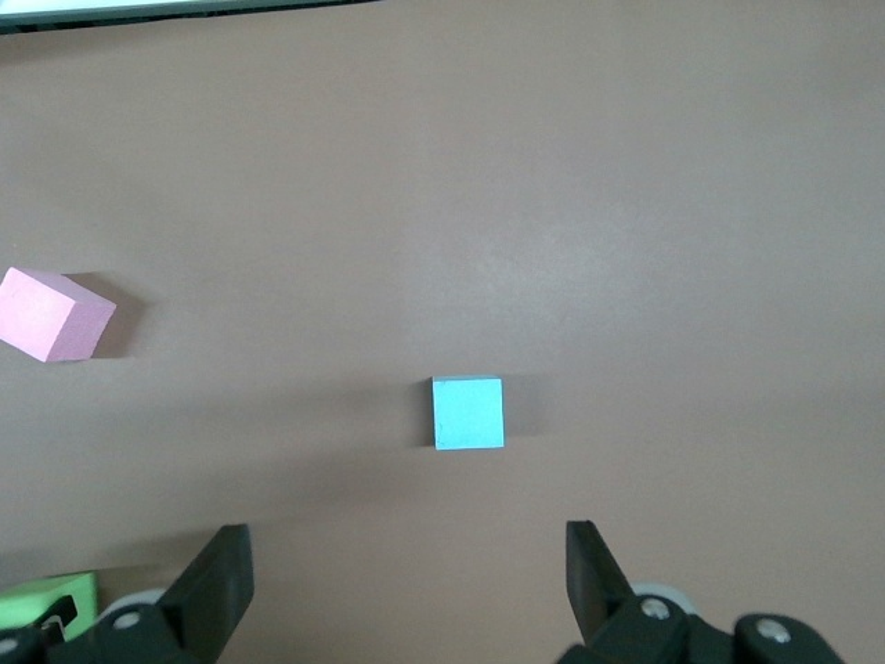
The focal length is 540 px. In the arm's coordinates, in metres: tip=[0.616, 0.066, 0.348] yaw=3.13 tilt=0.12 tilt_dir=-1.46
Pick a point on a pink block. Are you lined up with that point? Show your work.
Pink block: at (51, 316)
Where the gripper would land: (435, 405)
Gap right in the image ≈ -0.328 m
Gap up in the image ≈ 0.081 m
Image right, in the arm's axes = (cos(yaw), sin(yaw)) = (cos(3.13), sin(3.13)) = (-1.000, 0.012)
Image up, in the arm's axes = (-sin(yaw), cos(yaw)) = (-0.012, -1.000)
Move = gap right × image right + gap up × image up = -0.328 × (-1.000, 0.012) + 0.081 × (-0.012, -1.000) = (0.327, -0.085) m
New position = tip + move = (0.616, 0.066) + (0.327, -0.085) = (0.943, -0.019) m
Distance to move = √(0.327² + (-0.085)²) = 0.338 m
Lined up (within 0.02 m)? 0.338 ≥ 0.02, so no
